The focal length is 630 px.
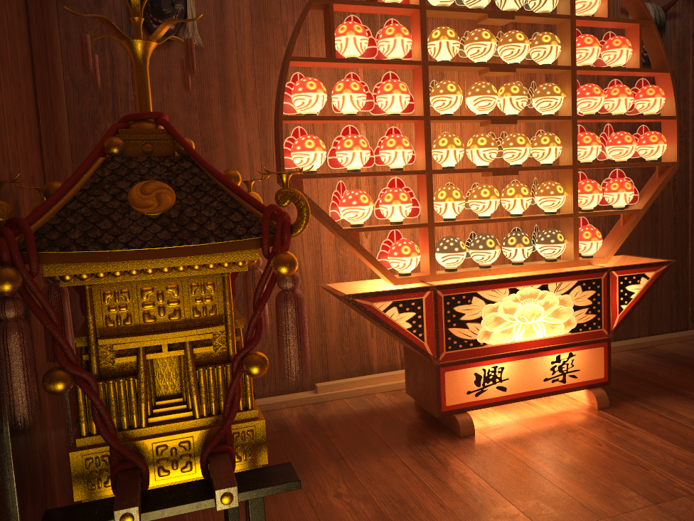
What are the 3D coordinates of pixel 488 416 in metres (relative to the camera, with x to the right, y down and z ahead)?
(0.62, 0.69, 2.73)

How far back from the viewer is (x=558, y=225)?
139 inches

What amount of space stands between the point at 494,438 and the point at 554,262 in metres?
0.86

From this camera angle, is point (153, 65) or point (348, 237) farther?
point (153, 65)

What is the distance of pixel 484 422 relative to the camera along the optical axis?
267 cm

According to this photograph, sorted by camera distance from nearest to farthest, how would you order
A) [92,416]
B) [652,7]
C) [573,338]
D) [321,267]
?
1. [92,416]
2. [573,338]
3. [321,267]
4. [652,7]

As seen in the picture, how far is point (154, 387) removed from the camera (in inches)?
53.9

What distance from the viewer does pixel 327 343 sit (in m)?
3.19

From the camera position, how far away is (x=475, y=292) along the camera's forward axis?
2561mm

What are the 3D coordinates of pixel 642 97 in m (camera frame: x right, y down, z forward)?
(1.41, -0.78, 2.91)

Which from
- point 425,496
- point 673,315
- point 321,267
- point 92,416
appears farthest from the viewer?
point 673,315

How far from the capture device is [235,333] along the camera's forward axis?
1.40 meters

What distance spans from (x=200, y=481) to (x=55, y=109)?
5.62ft

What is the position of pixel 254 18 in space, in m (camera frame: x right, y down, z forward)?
(-0.42, -1.12, 2.95)

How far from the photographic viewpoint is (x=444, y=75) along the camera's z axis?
3.24 meters

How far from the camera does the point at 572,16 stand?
2721 mm

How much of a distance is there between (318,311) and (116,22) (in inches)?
62.2

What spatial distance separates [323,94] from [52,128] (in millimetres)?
971

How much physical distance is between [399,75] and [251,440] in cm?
228

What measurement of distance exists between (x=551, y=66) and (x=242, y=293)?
5.78 feet

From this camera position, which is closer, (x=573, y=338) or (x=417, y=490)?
(x=417, y=490)

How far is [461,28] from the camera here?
324 centimetres
